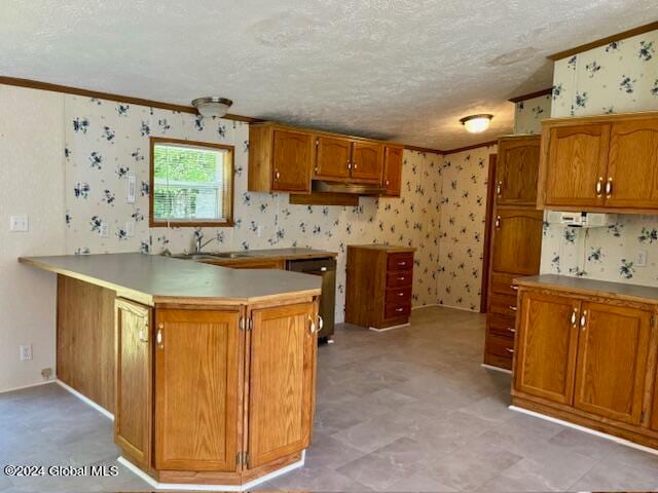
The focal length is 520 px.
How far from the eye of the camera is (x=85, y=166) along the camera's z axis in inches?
156

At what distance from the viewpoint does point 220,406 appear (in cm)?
248

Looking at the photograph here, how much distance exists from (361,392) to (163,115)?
2.77 meters

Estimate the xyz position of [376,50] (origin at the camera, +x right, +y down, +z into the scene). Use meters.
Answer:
(0.33, -1.34, 3.59)

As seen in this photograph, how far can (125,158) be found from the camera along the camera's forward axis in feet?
13.7

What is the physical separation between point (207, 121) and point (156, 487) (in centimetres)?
314

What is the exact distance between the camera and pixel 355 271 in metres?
6.09

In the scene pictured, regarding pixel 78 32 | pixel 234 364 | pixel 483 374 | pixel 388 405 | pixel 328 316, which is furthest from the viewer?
pixel 328 316

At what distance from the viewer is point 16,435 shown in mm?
2988

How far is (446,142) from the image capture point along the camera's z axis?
6.83 metres

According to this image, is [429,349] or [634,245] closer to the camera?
[634,245]

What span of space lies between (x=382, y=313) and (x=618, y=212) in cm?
288

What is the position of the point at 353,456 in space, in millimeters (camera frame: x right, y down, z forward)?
(133, 1157, 2877)

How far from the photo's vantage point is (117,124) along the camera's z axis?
4.10 m

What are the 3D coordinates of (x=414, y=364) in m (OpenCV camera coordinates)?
(0.77, 1.05, 4.66)

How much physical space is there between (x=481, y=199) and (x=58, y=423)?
5655 mm

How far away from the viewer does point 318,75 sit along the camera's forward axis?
157 inches

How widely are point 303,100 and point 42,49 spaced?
2063 mm

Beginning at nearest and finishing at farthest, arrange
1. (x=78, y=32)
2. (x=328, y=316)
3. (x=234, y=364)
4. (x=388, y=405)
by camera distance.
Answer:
(x=234, y=364), (x=78, y=32), (x=388, y=405), (x=328, y=316)

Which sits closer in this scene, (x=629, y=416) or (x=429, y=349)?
(x=629, y=416)

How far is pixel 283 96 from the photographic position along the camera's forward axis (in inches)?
173

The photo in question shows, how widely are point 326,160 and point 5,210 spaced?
287 cm

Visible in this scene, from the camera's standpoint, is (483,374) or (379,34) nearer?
(379,34)
